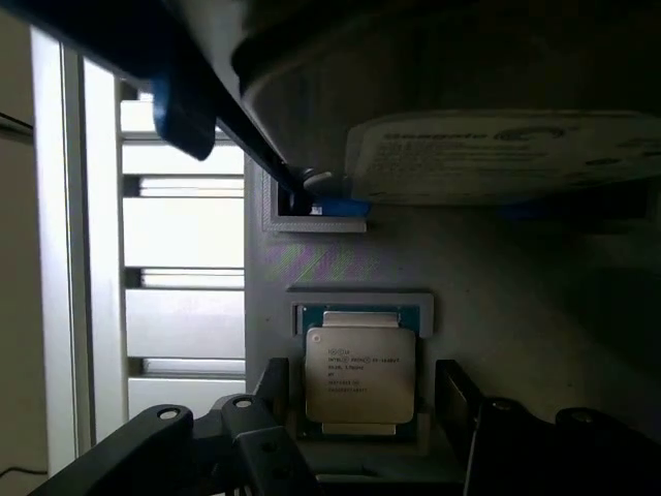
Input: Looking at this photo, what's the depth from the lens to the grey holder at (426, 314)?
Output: Approximately 0.153m
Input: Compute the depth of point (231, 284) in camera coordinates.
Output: Approximately 0.173m
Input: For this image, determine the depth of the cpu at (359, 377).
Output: Approximately 0.152m
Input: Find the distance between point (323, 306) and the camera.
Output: Approximately 0.155m
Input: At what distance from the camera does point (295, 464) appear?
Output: Approximately 0.076m
